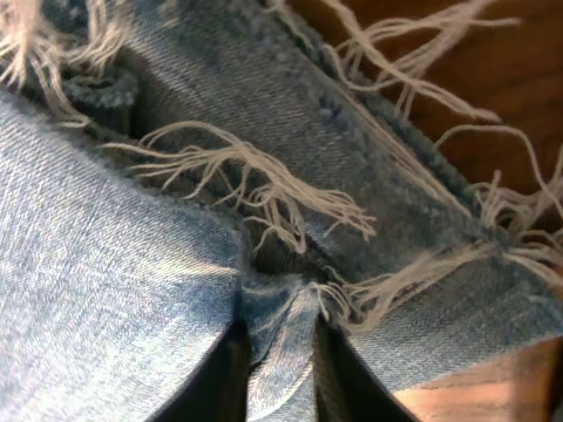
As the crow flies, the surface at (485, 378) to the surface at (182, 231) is 8.5 cm.
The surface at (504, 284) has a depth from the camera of 7.9 cm.
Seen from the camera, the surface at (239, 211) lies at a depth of 8.3 cm.
